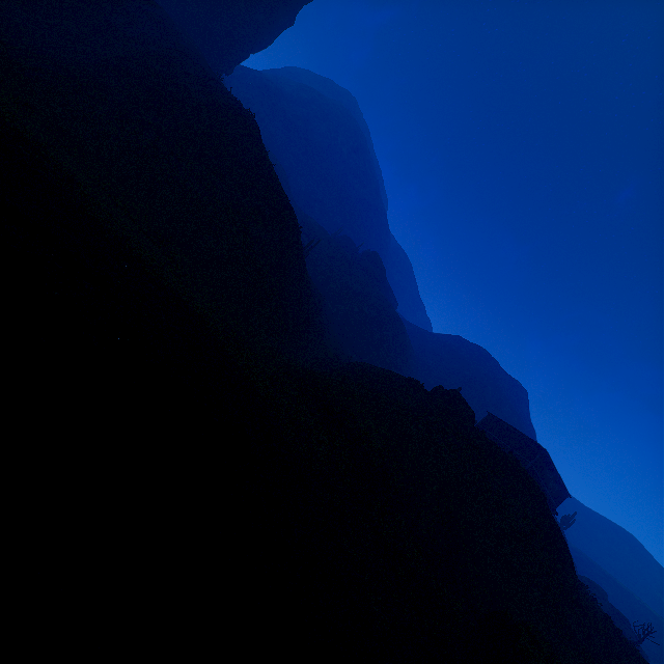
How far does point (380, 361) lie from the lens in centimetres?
5719

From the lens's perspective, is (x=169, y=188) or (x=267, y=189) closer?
(x=169, y=188)

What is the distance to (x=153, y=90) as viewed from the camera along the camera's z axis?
24391 mm

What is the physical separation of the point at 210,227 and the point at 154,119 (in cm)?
817

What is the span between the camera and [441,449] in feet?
71.5

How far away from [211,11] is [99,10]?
23.8 metres

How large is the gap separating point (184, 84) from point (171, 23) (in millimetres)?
11550

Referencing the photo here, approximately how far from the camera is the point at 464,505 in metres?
19.3

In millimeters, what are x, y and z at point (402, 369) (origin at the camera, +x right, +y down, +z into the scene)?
(13243, 7161, 62781)

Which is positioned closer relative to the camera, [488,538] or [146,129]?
[488,538]

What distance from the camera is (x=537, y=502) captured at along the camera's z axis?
2161 centimetres

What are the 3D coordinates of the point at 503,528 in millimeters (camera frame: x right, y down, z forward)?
(10069, 11529, 19469)

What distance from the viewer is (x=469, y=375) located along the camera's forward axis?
77.7 meters

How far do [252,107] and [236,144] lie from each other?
6182cm

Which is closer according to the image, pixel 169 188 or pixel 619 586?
pixel 169 188

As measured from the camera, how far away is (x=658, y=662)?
58000 millimetres

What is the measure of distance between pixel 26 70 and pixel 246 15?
137ft

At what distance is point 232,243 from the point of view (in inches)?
965

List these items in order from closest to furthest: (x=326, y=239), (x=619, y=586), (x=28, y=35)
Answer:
(x=28, y=35) < (x=326, y=239) < (x=619, y=586)

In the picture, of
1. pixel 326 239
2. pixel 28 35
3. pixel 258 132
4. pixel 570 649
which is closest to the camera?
pixel 570 649

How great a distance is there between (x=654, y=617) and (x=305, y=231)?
333 feet

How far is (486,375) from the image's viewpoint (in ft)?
262

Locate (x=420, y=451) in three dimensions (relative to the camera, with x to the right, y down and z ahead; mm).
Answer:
(5544, 7489, 20750)
